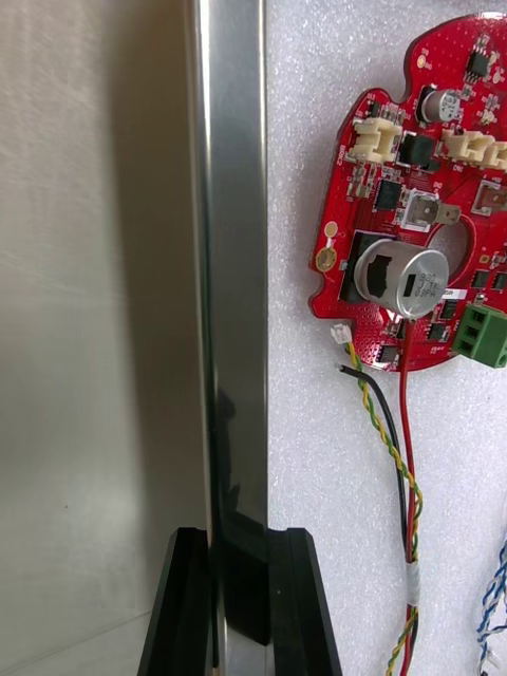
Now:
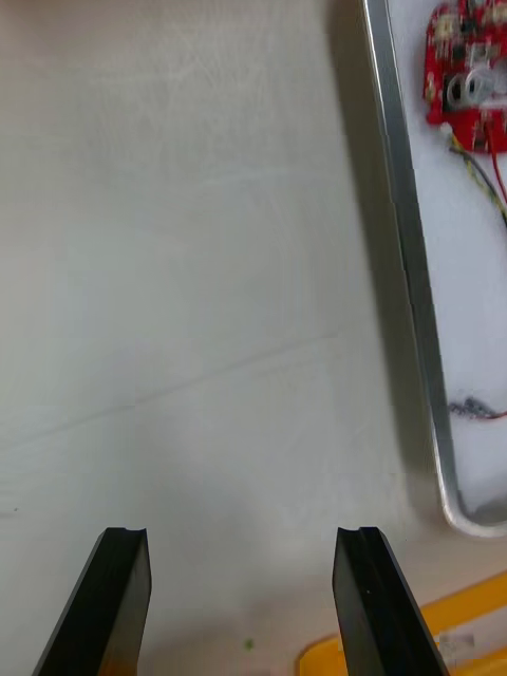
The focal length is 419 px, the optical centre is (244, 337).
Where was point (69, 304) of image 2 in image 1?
out of view
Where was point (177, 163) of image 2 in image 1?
out of view
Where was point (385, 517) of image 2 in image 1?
out of view
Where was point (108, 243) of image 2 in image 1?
out of view
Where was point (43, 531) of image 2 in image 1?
out of view
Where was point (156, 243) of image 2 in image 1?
out of view
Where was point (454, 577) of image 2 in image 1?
out of view
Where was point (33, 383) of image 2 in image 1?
out of view
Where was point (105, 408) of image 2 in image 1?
out of view
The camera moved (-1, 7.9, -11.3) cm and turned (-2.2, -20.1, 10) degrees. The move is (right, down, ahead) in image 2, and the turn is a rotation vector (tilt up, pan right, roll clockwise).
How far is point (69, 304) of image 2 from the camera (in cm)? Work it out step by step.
Match in image 1: out of view, so can't triangulate
Estimated depth ≈ 20.8 cm
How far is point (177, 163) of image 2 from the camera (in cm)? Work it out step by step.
Match in image 1: out of view, so can't triangulate
Estimated depth ≈ 20.2 cm
